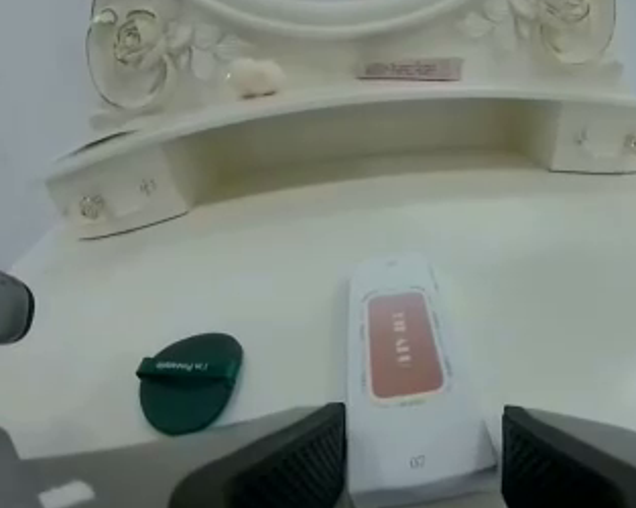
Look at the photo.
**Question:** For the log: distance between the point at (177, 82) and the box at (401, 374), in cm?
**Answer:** roughly 40.2 centimetres

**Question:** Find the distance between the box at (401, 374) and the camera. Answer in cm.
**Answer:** Maybe 11.1 centimetres.

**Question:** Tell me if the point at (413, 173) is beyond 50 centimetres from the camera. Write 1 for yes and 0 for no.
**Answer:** 0

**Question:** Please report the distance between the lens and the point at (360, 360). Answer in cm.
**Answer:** 12.2 centimetres, roughly.

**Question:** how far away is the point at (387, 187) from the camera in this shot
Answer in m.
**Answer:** It's 0.282 metres away.

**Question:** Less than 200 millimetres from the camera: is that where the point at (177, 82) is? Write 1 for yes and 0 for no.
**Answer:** 0

